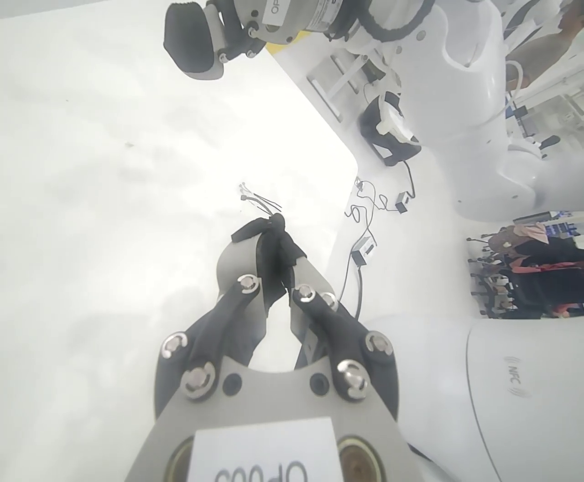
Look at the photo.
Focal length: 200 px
- How far back from the lens is point 383,227?
(A) 102.9 centimetres
(B) 199.0 centimetres
(C) 27.5 centimetres
(D) 53.2 centimetres
- B
- Can you tell if point 359,358 is closer to the camera than point 275,120?
(A) Yes
(B) No
- A
- Please tell me the depth of point 227,133 as seen from the camera.
(A) 61.9 centimetres
(B) 40.4 centimetres
(C) 17.2 centimetres
(D) 26.3 centimetres
- B
- Give me the range from the camera to point 289,282.
(A) 10.6 centimetres
(B) 29.0 centimetres
(C) 17.5 centimetres
(D) 6.4 centimetres
- A
- Is it point 374,125 or point 136,403 that's farther from the camera?
(A) point 374,125
(B) point 136,403
- A
